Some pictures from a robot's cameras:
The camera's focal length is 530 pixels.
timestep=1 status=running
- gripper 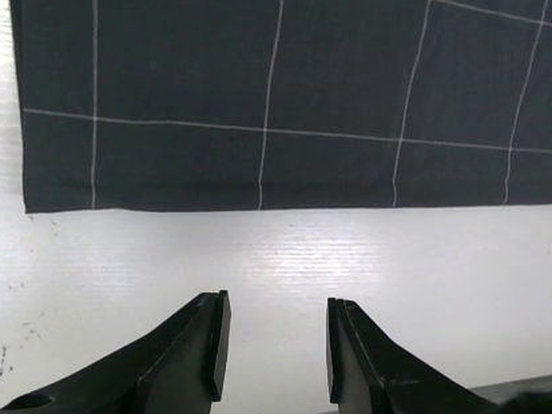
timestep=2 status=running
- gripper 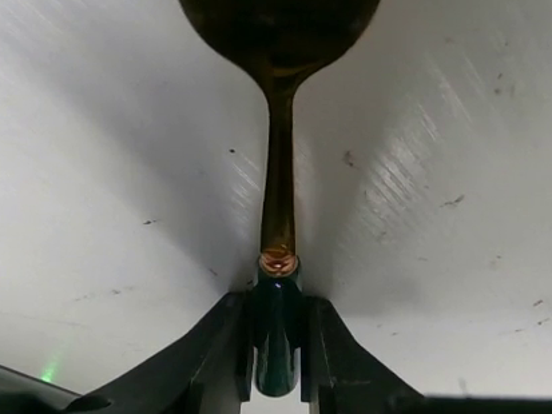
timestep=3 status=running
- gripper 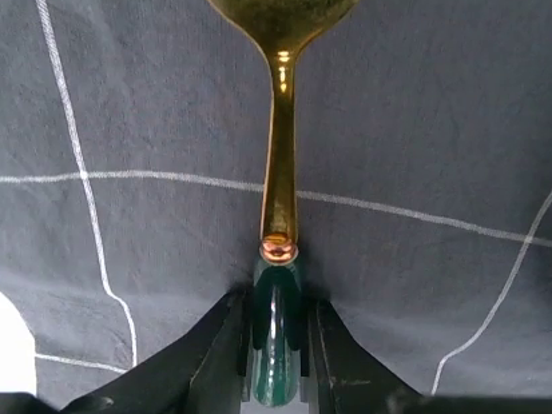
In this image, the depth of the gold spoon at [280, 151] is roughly ten centimetres.
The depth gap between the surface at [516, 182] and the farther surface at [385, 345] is five centimetres.
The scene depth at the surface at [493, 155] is ten centimetres.
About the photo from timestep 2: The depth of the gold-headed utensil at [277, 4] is eight centimetres.
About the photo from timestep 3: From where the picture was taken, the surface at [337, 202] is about twelve centimetres away.
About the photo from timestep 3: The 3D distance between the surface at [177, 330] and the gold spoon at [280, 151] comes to eight centimetres.
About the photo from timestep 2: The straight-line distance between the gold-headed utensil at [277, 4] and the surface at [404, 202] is five centimetres.
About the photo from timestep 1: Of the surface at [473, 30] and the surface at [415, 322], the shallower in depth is the surface at [473, 30].
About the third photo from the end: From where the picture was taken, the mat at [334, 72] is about thirty-three centimetres away.
